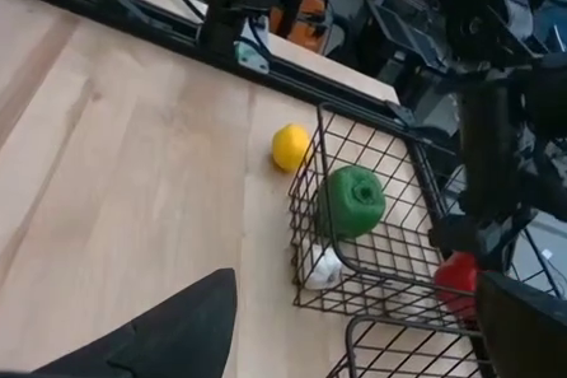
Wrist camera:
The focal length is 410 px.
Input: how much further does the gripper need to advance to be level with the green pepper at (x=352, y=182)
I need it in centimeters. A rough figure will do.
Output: 36 cm
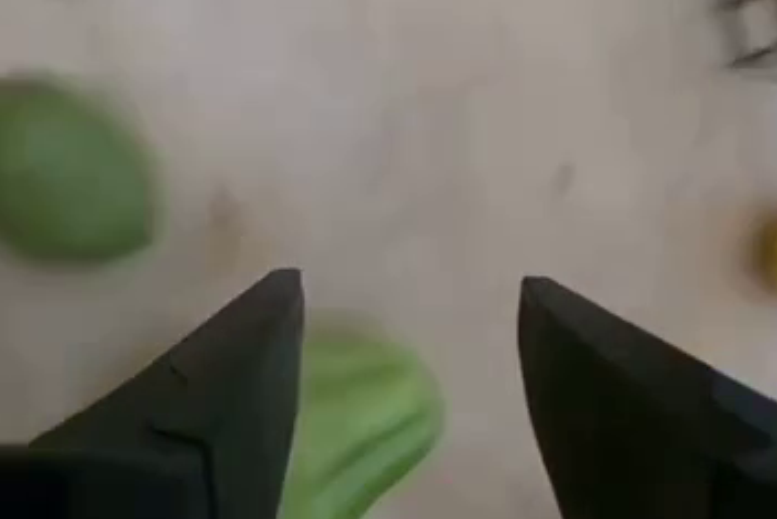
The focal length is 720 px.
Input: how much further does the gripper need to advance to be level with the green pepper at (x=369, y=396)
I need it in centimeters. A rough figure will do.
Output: 8 cm
